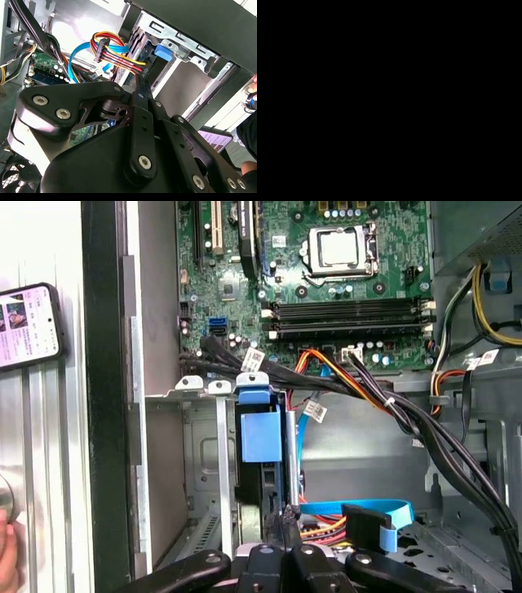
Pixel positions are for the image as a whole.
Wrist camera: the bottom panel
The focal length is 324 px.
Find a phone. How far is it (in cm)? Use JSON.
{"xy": [28, 323], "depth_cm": 32.8}
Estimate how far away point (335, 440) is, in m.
0.33
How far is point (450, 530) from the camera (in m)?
0.29
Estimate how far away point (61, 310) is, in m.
0.34
